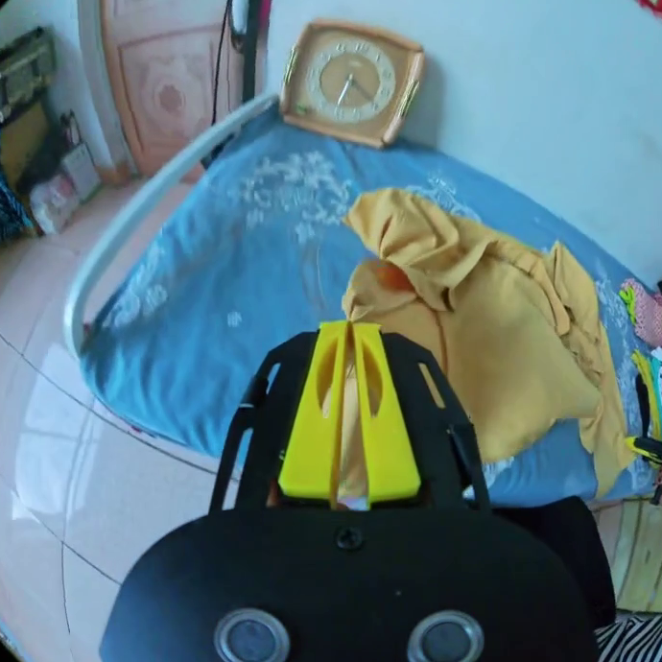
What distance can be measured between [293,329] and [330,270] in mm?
122

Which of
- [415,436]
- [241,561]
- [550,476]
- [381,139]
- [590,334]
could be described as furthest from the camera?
[381,139]

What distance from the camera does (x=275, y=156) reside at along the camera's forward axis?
54.3cm

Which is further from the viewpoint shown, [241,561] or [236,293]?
[236,293]

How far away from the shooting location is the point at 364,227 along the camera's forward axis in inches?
17.77

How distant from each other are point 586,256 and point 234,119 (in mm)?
1060

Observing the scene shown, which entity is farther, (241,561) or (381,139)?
(381,139)

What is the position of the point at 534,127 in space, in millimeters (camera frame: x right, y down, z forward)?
(555, -577, 484)

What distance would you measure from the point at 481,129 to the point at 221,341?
0.840 meters

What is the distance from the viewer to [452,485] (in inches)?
2.29

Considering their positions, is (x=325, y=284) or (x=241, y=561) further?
(x=325, y=284)

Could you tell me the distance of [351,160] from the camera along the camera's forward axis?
57.3cm

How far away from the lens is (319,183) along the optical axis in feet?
1.707

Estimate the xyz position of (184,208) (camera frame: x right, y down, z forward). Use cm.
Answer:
(-28.2, -23.2, 44.8)

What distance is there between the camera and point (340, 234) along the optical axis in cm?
46.7

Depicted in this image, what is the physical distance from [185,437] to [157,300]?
205 millimetres

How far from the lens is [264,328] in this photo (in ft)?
1.221

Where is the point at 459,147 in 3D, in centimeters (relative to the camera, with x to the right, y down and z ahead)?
(36.7, -54.6, 63.3)

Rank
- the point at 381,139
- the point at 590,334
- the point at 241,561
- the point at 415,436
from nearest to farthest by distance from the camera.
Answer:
the point at 241,561, the point at 415,436, the point at 590,334, the point at 381,139

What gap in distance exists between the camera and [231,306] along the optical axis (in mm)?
379

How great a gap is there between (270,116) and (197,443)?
2.535 feet

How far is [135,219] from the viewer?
324 millimetres

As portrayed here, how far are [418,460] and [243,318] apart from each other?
346mm
